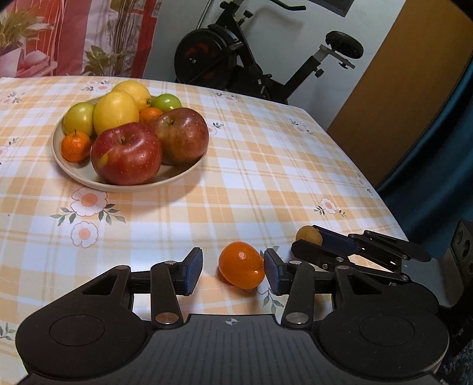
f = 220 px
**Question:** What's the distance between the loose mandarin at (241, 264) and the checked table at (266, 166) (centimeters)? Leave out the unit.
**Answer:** 19.5

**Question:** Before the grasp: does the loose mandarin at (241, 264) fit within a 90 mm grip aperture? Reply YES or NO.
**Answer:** YES

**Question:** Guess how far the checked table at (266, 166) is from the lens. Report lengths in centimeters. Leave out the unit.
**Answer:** 31.8

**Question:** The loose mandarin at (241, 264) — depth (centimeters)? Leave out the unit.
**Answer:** 15.5

